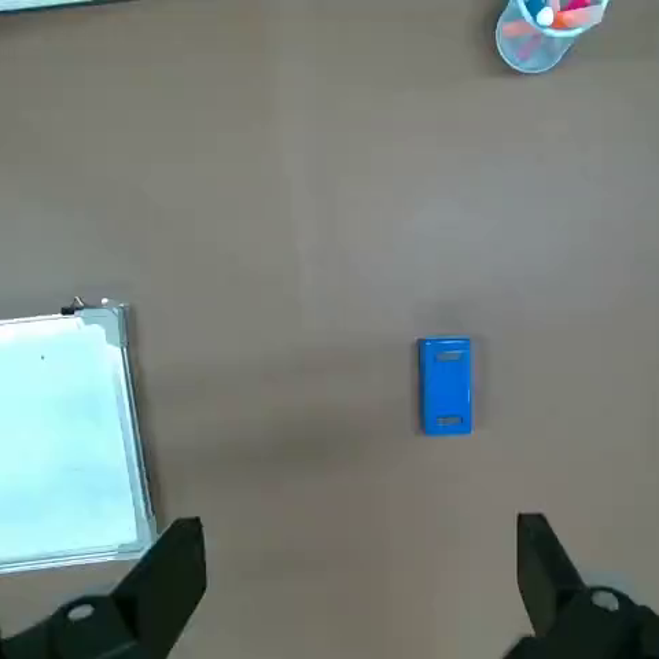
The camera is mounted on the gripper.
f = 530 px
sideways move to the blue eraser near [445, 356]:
Right: 6.3 cm
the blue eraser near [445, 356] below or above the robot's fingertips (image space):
Above
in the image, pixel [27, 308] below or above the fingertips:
Above
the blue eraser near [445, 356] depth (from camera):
58.8 cm
